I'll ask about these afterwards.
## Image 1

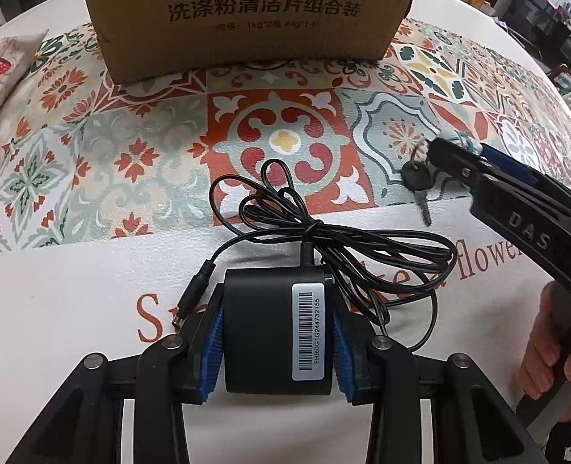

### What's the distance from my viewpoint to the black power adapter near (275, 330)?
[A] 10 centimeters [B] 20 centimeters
[A]

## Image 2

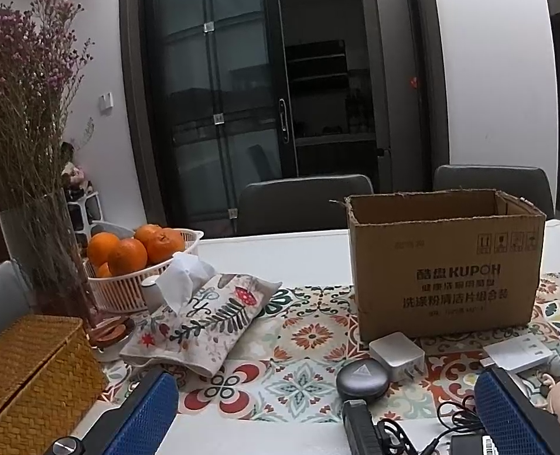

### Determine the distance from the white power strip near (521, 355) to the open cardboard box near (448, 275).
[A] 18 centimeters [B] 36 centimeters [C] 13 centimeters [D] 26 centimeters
[C]

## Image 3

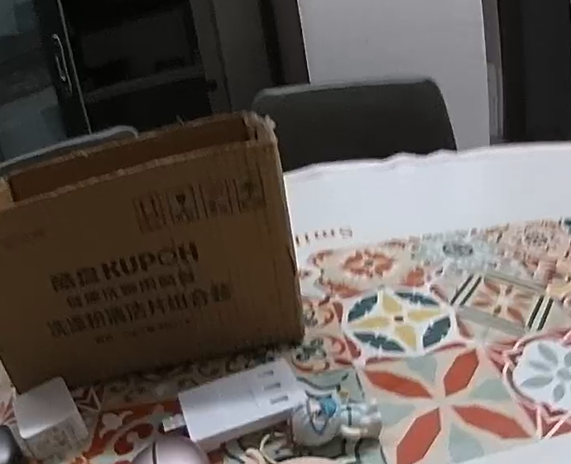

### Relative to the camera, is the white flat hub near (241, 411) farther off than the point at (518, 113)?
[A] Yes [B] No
[B]

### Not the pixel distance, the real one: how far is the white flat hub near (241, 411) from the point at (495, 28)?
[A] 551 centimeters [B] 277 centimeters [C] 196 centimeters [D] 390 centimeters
[D]

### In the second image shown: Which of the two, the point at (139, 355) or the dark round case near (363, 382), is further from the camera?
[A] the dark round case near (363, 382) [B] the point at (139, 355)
[B]

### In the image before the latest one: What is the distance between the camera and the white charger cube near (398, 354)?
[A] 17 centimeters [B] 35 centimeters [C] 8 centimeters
[B]

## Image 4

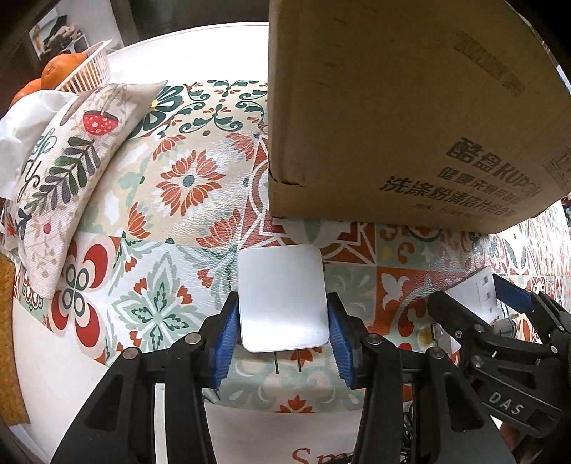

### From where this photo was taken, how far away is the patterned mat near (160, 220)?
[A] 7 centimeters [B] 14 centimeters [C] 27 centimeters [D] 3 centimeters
[B]

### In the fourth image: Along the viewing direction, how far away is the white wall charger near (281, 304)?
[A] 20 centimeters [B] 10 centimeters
[B]

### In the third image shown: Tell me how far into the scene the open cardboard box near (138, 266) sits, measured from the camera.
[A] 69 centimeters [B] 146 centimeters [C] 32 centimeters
[C]

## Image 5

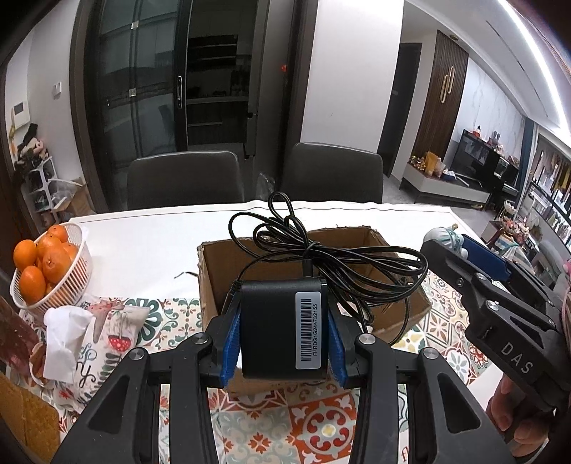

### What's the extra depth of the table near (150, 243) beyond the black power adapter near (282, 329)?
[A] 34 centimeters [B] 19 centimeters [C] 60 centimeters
[A]

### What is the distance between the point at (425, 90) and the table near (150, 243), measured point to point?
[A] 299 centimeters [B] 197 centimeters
[A]

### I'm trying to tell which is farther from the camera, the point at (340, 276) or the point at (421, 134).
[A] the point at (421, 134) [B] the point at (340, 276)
[A]

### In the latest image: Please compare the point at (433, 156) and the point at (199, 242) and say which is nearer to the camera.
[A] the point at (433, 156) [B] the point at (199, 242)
[B]

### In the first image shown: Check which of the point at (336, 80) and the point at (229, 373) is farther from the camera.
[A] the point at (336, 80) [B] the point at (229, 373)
[A]

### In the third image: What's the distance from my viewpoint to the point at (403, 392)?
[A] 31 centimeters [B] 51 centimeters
[A]

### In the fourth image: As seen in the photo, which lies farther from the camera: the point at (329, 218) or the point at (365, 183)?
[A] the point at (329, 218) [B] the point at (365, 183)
[A]

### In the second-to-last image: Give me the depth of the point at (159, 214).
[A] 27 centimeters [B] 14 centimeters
[B]

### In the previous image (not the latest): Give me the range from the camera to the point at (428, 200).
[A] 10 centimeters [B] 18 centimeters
[A]

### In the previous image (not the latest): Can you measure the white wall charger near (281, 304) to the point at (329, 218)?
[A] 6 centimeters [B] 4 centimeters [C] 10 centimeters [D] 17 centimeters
[A]

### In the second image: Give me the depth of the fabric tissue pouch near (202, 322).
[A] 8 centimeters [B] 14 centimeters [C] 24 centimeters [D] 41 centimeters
[D]

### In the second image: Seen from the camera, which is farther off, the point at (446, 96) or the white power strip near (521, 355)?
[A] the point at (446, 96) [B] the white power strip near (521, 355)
[A]

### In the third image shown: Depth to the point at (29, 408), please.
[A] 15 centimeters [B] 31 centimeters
[B]

